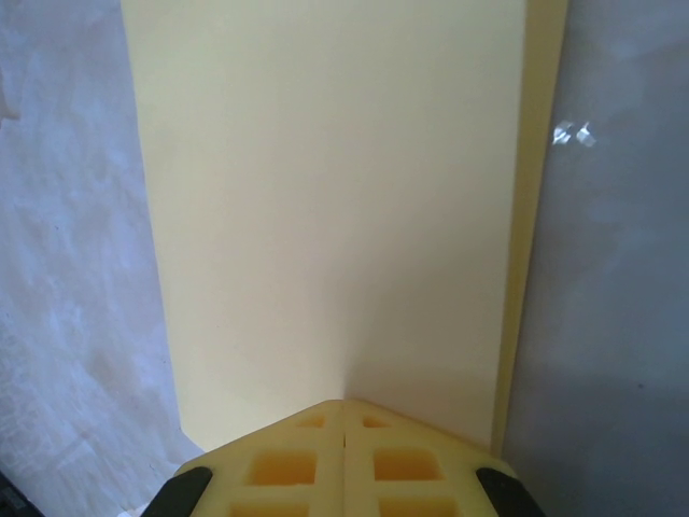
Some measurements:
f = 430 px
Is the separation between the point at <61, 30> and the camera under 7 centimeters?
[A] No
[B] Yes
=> A
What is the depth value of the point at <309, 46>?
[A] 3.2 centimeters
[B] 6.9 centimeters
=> B
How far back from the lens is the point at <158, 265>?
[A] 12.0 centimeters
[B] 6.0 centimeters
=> A
